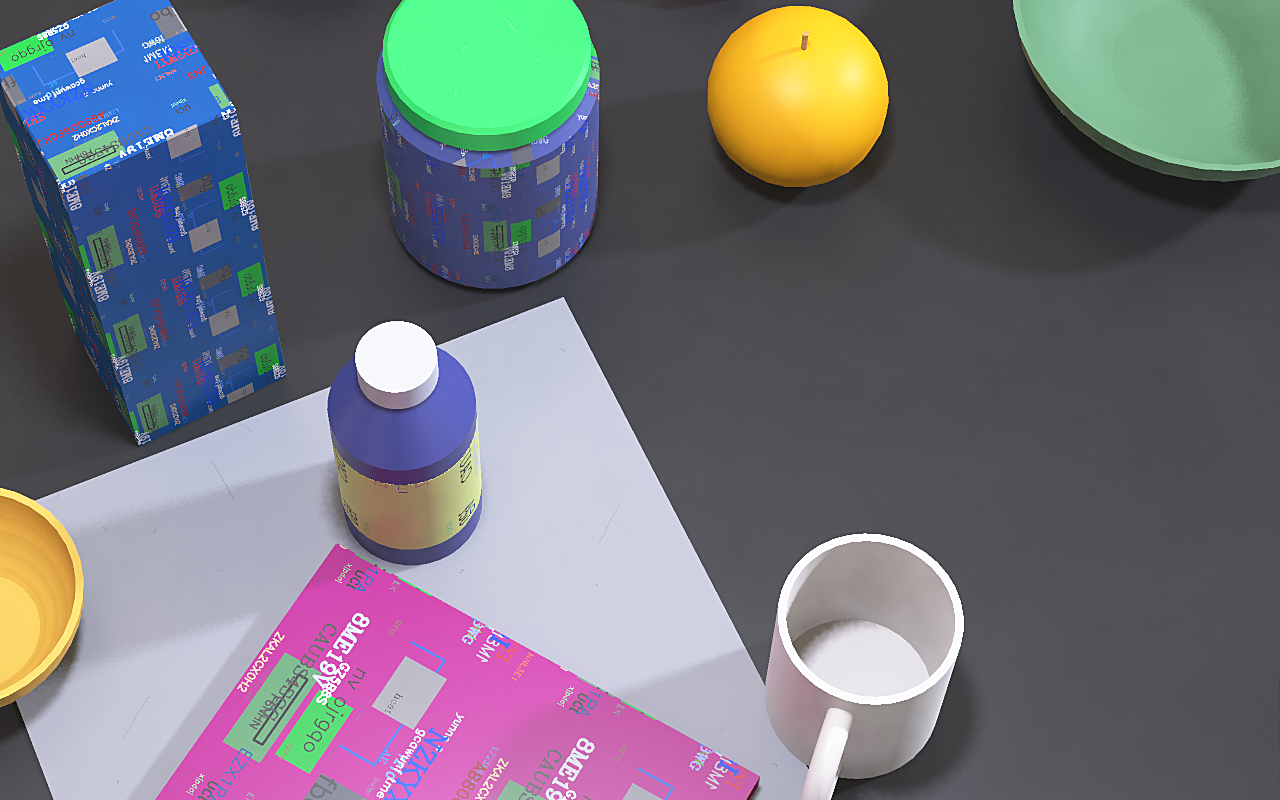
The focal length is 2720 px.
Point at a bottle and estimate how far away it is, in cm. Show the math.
Position in the image: (406, 446)
Edge pixels: (334, 453), (477, 432)
Size in the image = sqrt((477 - 334)**2 + (453 - 432)**2) = 145 px
Real size ~ 5.4 cm
Distance from the camera = focal length * real size / size in the image = 2720 * 5.4 / 145 = 101.3 cm
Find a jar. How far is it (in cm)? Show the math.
Position in the image: (490, 136)
Edge pixels: (383, 144), (598, 144)
Size in the image = 598 - 383 = 215 px
Real size ~ 8.7 cm
Distance from the camera = focal length * real size / size in the image = 2720 * 8.7 / 215 = 110.1 cm
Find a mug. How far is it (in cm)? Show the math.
Position in the image: (861, 646)
Edge pixels: (770, 655), (947, 685)
Size in the image = sqrt((947 - 770)**2 + (685 - 655)**2) = 180 px
Real size ~ 6.7 cm
Distance from the camera = focal length * real size / size in the image = 2720 * 6.7 / 180 = 101.2 cm
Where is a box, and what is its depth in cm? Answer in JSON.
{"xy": [145, 211], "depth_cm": 98.1}
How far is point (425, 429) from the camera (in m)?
1.01
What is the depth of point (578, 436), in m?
1.12
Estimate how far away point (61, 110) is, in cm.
95.7
